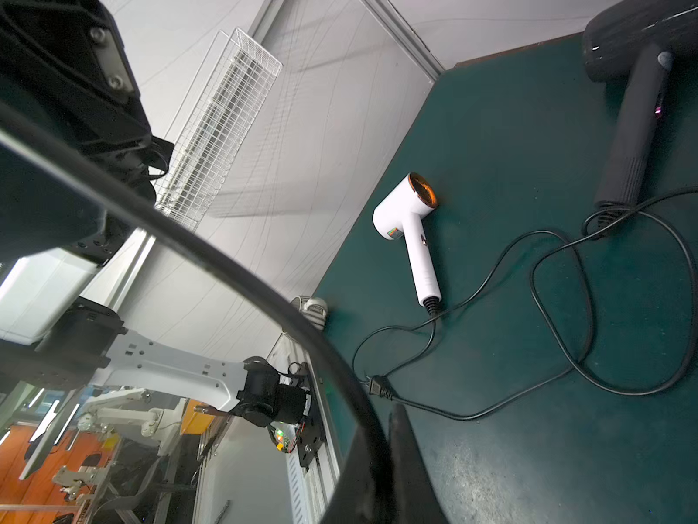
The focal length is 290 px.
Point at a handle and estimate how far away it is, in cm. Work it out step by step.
Pixel: (641, 110)
Endpoints: (615, 203), (658, 45)
Apparent span = √((658 - 615)² + (203 - 45)²) = 164 px
Actual span ≈ 17.0 cm
Depth = focal length · actual span / apparent span = 290 · 17.0 / 164 = 30.1 cm
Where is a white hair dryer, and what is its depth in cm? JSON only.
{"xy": [408, 204], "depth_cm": 52.4}
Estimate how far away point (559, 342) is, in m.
0.300
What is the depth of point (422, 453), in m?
0.368
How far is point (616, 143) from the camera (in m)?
0.308
